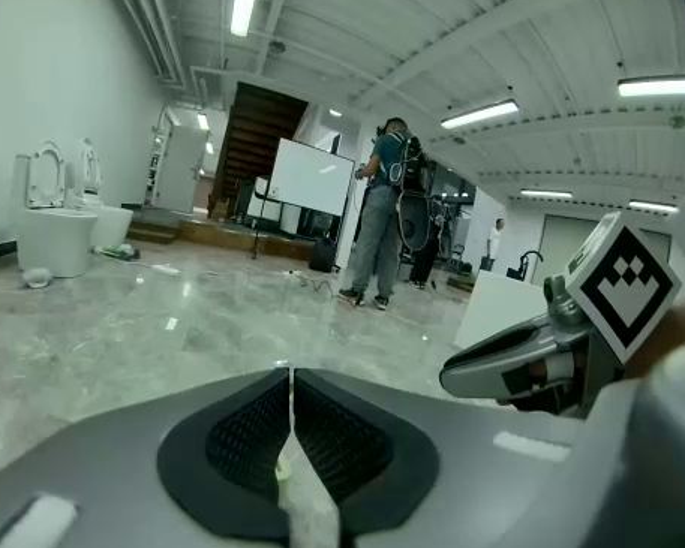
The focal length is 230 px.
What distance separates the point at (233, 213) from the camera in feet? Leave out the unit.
15.2
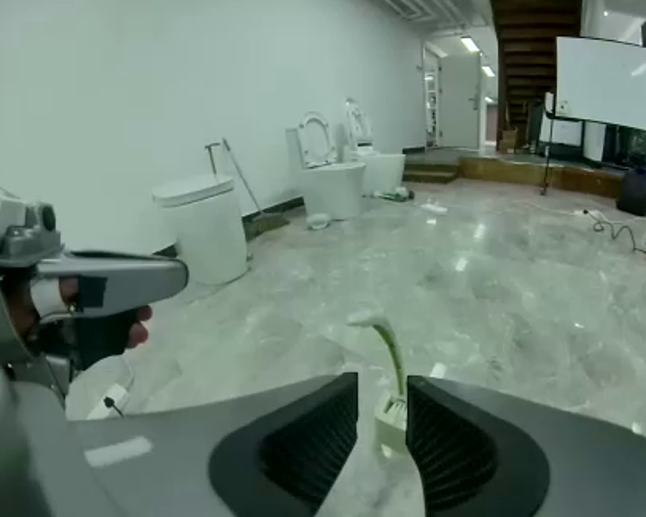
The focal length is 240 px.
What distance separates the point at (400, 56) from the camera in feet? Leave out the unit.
9.3
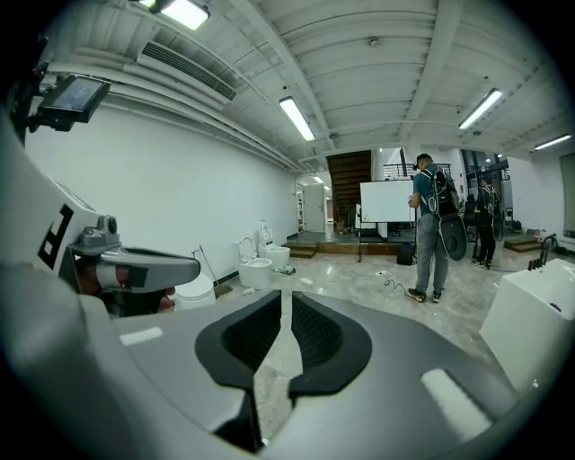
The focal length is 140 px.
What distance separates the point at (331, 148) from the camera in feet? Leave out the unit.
10.6
